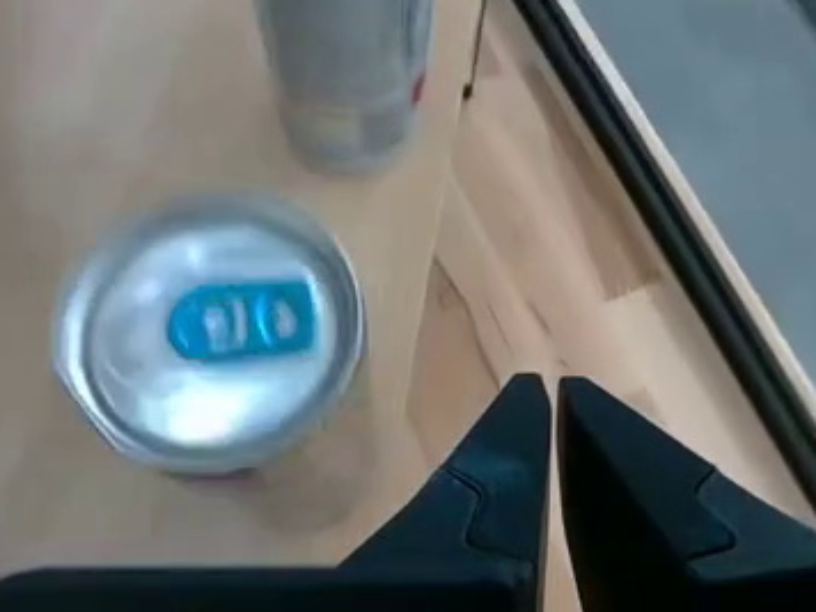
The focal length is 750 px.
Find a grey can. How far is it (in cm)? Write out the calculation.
Pixel: (212, 324)
Opposite edges: (88, 415), (337, 248)
Size in pixels = sqrt((337 - 88)**2 + (415 - 248)**2) = 300 px
Real size ~ 5.1 cm
Depth = focal length * real size / size in pixels = 750 * 5.1 / 300 = 12.7 cm
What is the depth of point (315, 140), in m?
0.272
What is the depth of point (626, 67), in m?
1.610
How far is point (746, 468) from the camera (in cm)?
41.9
